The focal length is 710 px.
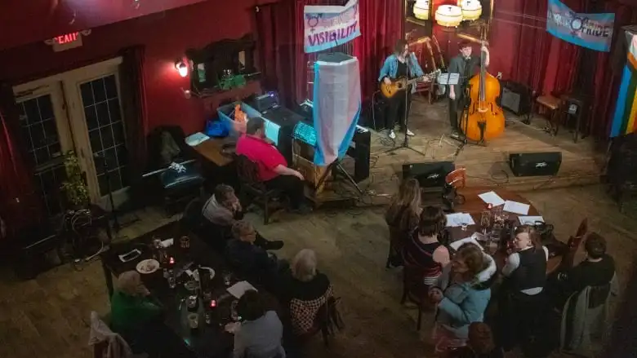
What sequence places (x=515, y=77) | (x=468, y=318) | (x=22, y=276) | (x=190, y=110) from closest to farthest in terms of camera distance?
1. (x=468, y=318)
2. (x=22, y=276)
3. (x=190, y=110)
4. (x=515, y=77)

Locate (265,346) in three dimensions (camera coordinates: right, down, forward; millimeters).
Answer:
(-393, 1235, 5195)

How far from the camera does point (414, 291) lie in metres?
6.43

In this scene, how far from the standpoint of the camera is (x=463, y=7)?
33.2ft

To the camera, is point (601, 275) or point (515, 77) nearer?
point (601, 275)

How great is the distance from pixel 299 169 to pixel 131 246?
9.24ft

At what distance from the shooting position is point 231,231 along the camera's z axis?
649 centimetres

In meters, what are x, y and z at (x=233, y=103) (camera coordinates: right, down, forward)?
(-1.11, -0.99, 9.23)

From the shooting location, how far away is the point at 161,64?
8.38 metres

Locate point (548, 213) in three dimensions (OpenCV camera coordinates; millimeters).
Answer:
(2743, 409, 8445)

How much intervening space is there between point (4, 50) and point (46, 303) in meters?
2.56

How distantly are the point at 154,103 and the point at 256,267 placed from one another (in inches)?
125

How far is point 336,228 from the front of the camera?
8.27m

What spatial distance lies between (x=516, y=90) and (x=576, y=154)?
1.52 metres

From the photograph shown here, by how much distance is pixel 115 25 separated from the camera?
772 cm

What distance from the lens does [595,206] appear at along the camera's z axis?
8570 mm

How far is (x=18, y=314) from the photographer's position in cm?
705

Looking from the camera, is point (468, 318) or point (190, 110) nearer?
point (468, 318)

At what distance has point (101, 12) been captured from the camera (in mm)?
6316

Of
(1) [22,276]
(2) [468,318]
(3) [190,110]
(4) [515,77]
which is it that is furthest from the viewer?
(4) [515,77]

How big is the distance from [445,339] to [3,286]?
4686mm

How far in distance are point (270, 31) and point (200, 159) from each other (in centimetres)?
190

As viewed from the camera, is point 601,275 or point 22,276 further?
point 22,276
